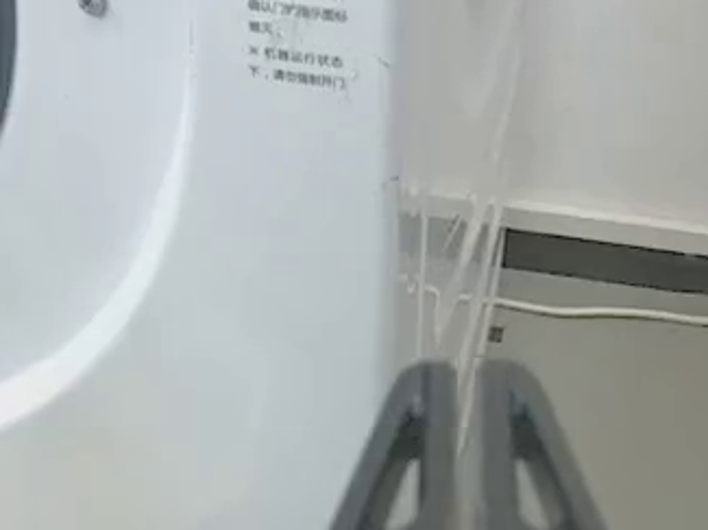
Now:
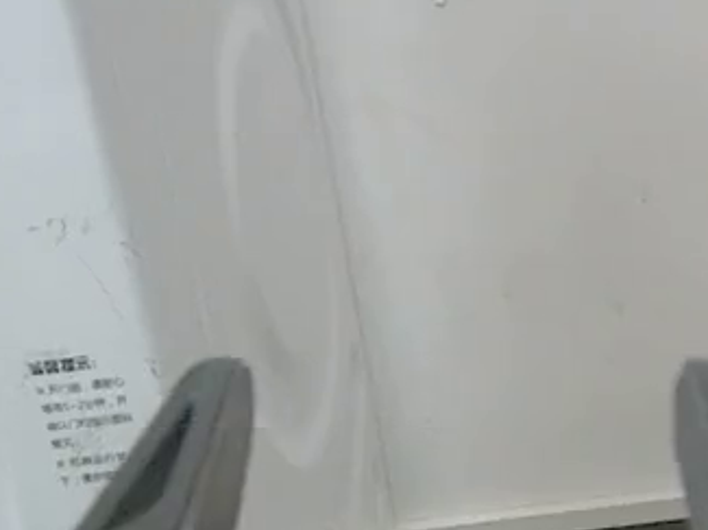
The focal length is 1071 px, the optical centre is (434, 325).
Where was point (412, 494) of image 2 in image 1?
[532, 171]
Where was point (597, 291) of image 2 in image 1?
out of view
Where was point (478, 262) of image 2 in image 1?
out of view
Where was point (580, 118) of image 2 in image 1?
out of view
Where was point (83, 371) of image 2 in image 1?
out of view
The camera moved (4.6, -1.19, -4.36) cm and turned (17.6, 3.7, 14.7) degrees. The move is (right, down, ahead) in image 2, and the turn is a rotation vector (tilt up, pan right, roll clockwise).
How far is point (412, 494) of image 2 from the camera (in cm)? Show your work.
In image 1: (532, 171)
Lens distortion: small
Corrected for the turn = (532, 171) rotated by (-17.6, -3.7, -14.7) degrees = (463, 488)
Parallax in x = 463 - 412 = 51 px
Pixels from centre = 463 - 434 = 29 px
Depth = (focal length * move right - pixels from centre * move ahead) / parallax = (1071 * 4.6 - 29 * (-4.36)) / 51 = (4926.6 - (-126.44)) / 51 = 5053.04 / 51 = 99.1 cm
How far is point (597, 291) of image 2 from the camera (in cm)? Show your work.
In image 1: out of view, so can't triangulate
Depth: about 91.2 cm
